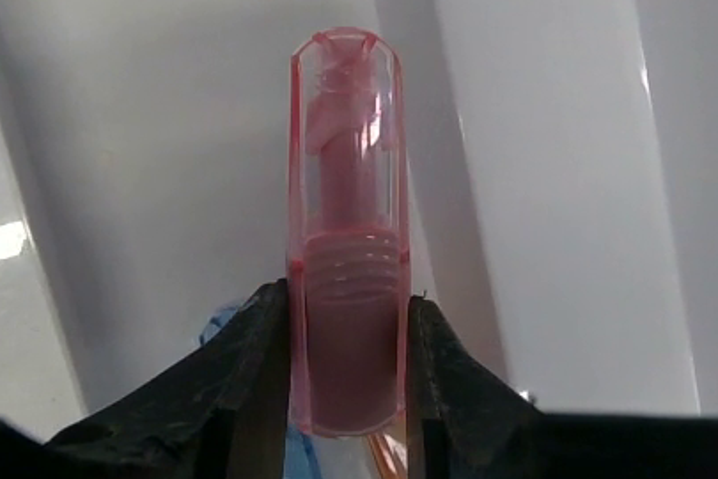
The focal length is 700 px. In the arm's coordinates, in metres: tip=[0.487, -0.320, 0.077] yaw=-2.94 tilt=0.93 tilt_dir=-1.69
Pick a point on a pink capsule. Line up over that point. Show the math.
Pink capsule: pixel (346, 279)
Where the gripper would land: (349, 309)
Offset right in the image ≈ -0.008 m
Offset up in the image ≈ 0.009 m
Image right, in the arm's axes = (cos(yaw), sin(yaw)) = (cos(-2.94), sin(-2.94)) = (-0.980, -0.200)
Image up, in the arm's axes = (-sin(yaw), cos(yaw)) = (0.200, -0.980)
Move = offset right × image right + offset up × image up = -0.008 × (-0.980, -0.200) + 0.009 × (0.200, -0.980) = (0.010, -0.007) m
New position = tip + move = (0.487, -0.320) + (0.010, -0.007) = (0.497, -0.327) m
Length of the move = √(0.010² + (-0.007)²) = 0.012 m
Lined up before the move (within 0.02 m)? 0.012 < 0.02, so yes
